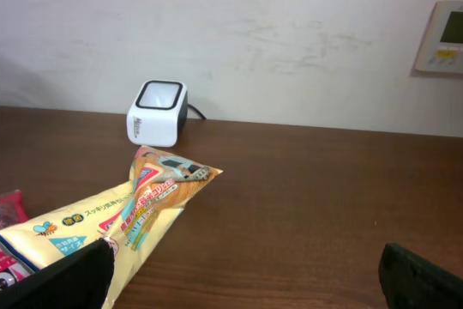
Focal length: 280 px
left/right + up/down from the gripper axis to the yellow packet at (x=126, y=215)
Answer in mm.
123 mm to the left, then 105 mm down

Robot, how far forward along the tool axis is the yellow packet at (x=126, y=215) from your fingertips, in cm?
15.9 cm

